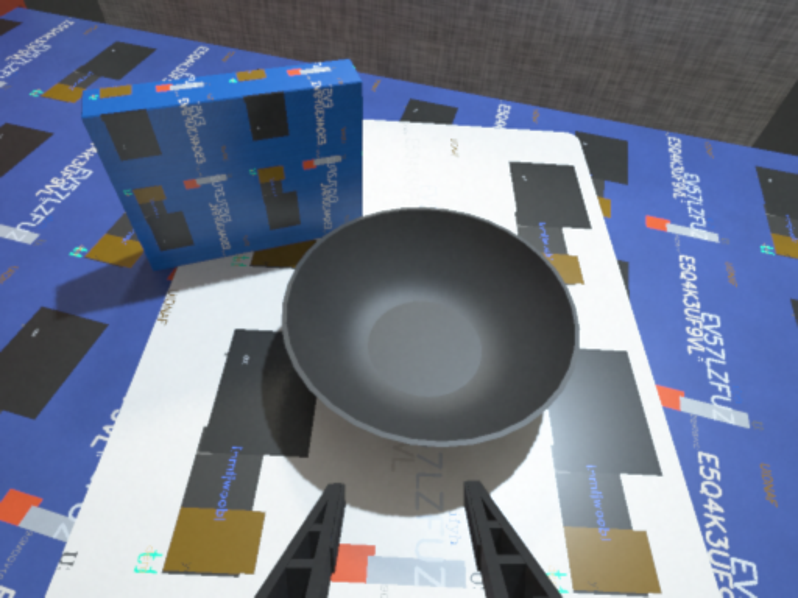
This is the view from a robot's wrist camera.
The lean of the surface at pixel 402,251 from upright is 42 deg.
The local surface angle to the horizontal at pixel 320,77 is 0 deg.
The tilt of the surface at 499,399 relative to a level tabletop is 40 deg.
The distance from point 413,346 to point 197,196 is 18.3 cm.
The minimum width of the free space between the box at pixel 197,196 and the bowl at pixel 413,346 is 3.4 cm.
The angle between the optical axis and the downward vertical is 39 deg.
